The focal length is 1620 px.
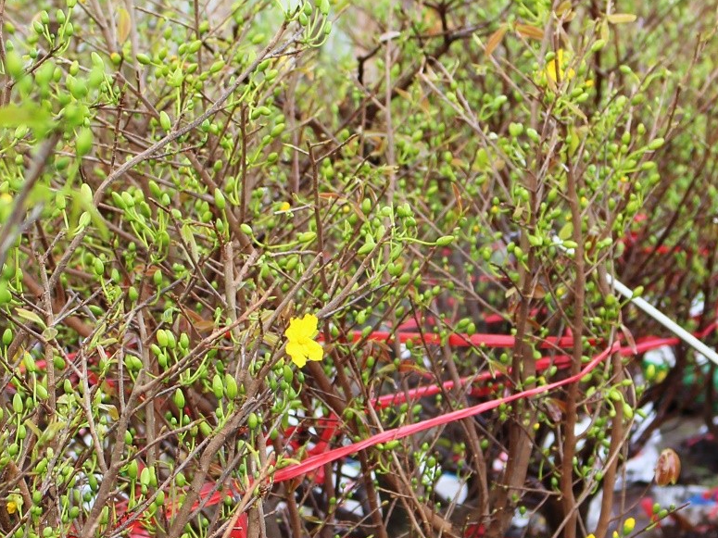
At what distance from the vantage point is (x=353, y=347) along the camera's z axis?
210cm

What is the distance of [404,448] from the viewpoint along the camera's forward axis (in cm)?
220

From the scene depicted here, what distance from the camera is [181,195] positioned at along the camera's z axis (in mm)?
1944

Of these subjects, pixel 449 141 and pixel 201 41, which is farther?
pixel 449 141

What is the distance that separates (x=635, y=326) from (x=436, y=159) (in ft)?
2.73

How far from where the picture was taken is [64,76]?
64.9 inches

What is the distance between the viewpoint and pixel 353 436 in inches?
87.0

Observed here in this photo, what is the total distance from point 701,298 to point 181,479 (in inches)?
88.2

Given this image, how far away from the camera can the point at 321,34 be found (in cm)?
190

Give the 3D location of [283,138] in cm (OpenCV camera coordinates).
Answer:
(-10, -18, 227)

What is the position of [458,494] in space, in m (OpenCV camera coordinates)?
(0.19, 0.43, 3.11)

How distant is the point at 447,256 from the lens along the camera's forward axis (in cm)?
257

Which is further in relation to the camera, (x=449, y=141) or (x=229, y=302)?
(x=449, y=141)

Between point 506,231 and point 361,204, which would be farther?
point 506,231

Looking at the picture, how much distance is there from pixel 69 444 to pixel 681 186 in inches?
88.0

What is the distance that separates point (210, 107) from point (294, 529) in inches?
21.8

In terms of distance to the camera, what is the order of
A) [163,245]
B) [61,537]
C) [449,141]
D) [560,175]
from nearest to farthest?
[61,537] → [163,245] → [560,175] → [449,141]

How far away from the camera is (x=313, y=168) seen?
2.06 m

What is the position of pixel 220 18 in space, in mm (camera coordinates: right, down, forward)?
(-230, -418, 2741)

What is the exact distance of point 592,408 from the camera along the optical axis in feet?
7.97

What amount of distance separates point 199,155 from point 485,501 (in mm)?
675

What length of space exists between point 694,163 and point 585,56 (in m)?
1.52

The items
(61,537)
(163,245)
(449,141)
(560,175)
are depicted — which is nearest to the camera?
(61,537)
